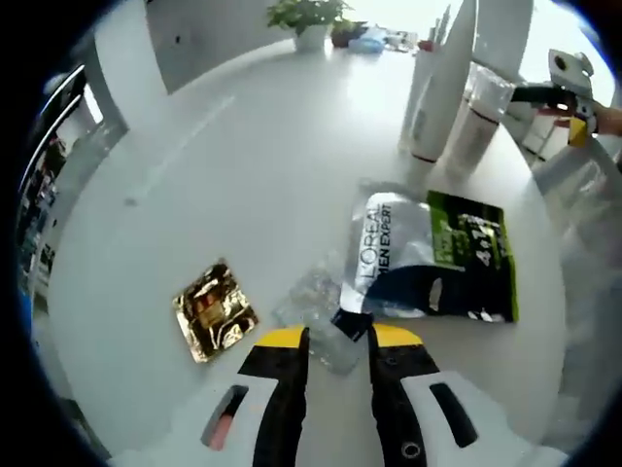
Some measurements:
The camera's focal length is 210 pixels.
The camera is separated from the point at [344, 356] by 11.4 centimetres.
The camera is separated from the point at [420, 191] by 17.2 centimetres.
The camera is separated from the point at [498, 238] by 14.6 centimetres.
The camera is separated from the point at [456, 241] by 14.3 centimetres.
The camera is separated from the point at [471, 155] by 14.8 centimetres.
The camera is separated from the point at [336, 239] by 15.3 centimetres.
